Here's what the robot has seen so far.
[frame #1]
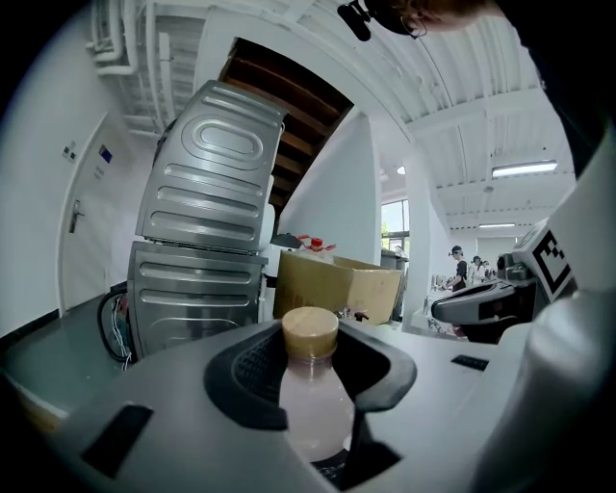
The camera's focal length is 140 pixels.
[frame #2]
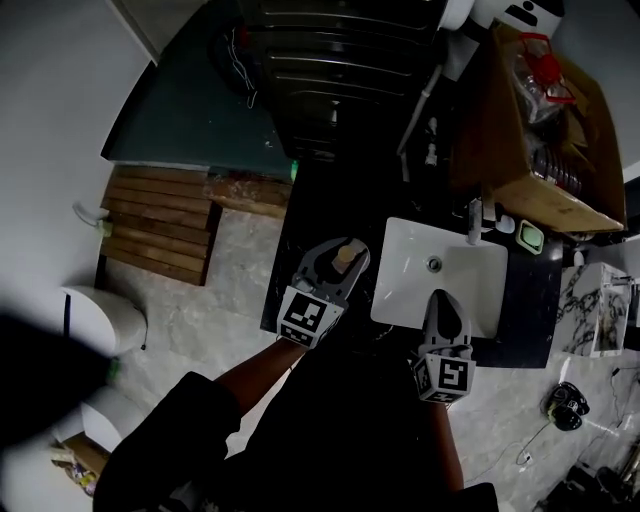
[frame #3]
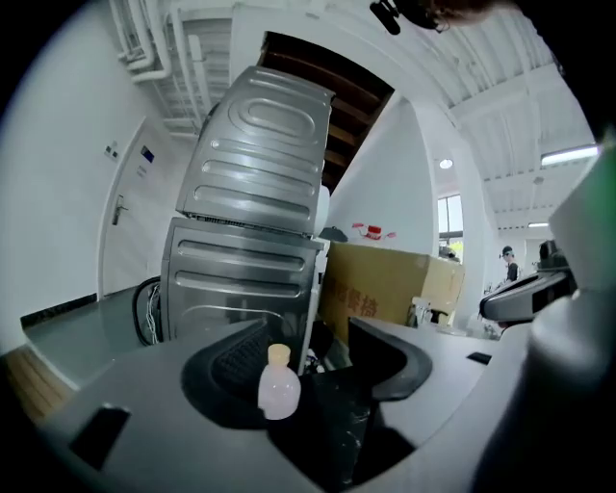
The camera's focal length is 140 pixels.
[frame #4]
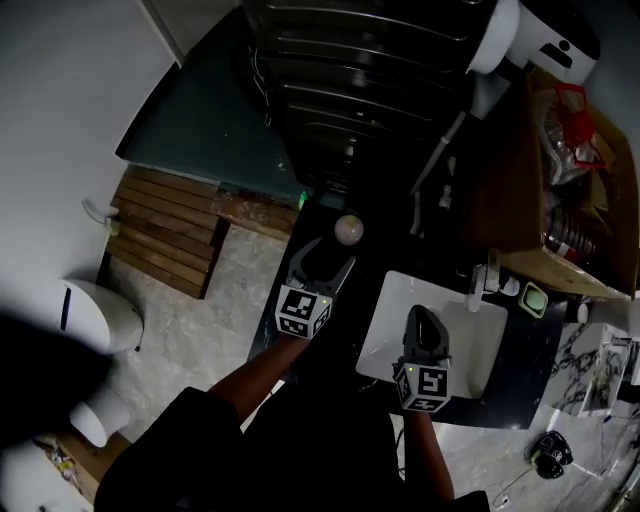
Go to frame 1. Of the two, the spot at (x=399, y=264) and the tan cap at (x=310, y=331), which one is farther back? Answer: The spot at (x=399, y=264)
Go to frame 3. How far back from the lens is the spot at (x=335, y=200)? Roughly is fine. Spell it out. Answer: Two hundred seven centimetres
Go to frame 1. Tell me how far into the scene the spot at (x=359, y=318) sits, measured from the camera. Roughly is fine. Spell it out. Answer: Forty-five centimetres
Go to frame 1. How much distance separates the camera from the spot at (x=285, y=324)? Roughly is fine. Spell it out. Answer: Eight centimetres
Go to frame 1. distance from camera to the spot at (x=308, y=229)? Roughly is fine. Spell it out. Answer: One hundred seventy-five centimetres
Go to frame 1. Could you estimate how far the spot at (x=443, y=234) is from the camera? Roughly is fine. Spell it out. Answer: Four hundred seven centimetres
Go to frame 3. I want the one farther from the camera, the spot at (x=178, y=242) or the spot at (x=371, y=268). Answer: The spot at (x=371, y=268)
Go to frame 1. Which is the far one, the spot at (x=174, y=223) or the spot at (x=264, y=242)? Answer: The spot at (x=264, y=242)
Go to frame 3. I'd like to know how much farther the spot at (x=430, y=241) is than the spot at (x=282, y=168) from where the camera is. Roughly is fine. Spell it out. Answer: Thirty-one centimetres
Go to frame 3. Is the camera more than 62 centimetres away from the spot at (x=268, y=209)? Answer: No
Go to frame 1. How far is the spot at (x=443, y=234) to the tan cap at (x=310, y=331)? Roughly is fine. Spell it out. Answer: Six hundred twenty-seven centimetres
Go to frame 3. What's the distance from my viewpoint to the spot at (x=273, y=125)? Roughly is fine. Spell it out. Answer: Forty-five centimetres
